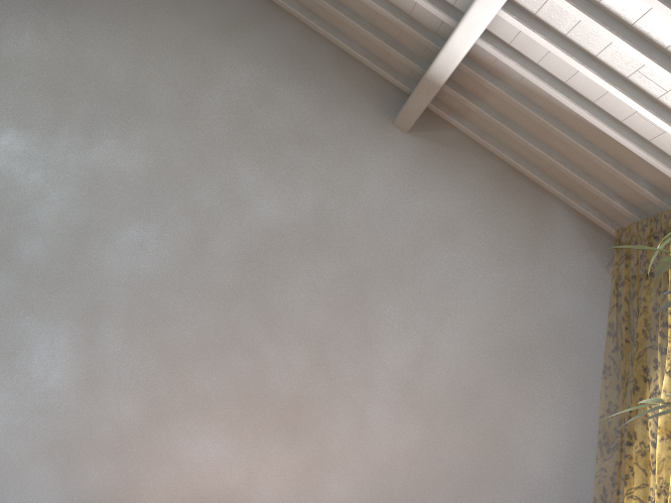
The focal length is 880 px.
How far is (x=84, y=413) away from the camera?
619 cm

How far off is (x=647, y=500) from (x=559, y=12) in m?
19.7

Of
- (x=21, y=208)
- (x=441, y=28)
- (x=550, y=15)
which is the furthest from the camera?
(x=21, y=208)

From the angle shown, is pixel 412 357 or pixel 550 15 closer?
pixel 550 15

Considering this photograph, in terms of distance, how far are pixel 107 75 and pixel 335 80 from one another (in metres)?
1.71

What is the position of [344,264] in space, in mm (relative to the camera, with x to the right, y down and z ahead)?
(70, 96, 6581)

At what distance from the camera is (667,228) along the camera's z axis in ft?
48.9

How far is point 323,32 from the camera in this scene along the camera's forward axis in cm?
656

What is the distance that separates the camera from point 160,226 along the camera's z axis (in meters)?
6.44

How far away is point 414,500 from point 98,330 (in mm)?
2588

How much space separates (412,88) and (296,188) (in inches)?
44.7

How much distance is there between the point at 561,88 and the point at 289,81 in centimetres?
224

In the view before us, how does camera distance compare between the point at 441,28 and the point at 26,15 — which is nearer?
the point at 441,28

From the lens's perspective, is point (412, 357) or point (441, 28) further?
point (412, 357)

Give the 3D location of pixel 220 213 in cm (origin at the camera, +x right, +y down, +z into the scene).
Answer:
(-85, -28, 651)

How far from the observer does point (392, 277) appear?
6.61m

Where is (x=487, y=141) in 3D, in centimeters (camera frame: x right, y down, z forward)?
(113, -82, 657)

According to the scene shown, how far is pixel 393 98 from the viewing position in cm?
681

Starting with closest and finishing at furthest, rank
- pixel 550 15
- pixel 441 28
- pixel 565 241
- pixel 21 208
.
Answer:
pixel 550 15, pixel 441 28, pixel 21 208, pixel 565 241

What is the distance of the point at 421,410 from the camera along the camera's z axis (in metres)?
6.49

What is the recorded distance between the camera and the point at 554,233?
6.82 meters

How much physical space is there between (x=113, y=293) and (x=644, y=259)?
1211 centimetres

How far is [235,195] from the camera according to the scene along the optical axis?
258 inches
